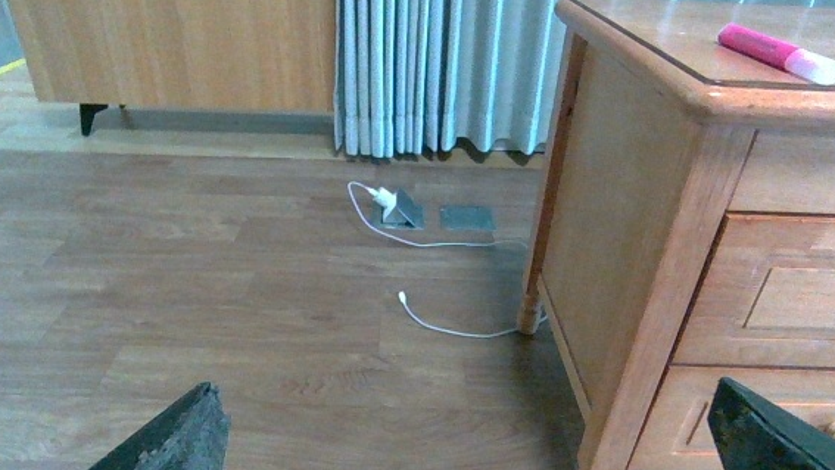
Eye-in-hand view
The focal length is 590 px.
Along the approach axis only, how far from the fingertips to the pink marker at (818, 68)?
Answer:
0.328 metres
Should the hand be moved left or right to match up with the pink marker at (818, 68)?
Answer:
right
